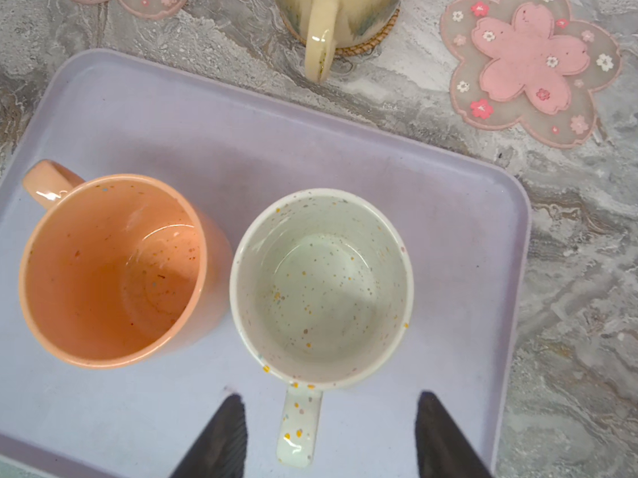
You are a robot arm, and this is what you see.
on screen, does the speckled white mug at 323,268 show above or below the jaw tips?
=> above
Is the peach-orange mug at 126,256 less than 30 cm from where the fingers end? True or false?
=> true
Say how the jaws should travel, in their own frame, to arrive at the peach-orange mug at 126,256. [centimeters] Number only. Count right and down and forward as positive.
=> -14.0, 6.3, 15.7
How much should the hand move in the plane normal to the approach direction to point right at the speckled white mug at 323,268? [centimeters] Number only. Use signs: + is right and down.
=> -0.4, 7.6
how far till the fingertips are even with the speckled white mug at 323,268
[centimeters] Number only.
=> 16.3
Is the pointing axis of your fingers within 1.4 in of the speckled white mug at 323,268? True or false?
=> false
